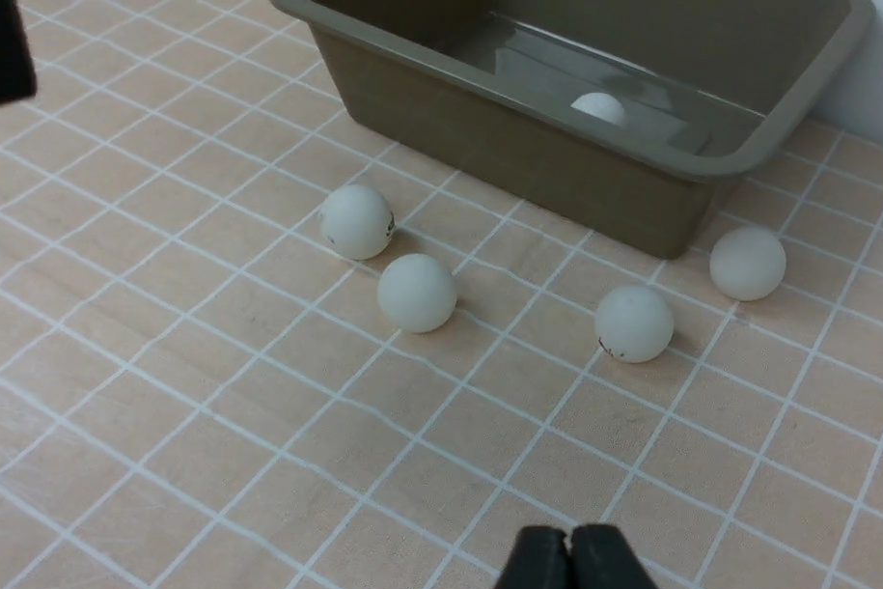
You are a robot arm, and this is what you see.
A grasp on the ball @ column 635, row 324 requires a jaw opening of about 3.9 centimeters.
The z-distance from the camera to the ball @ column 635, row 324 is 42.4 centimeters.
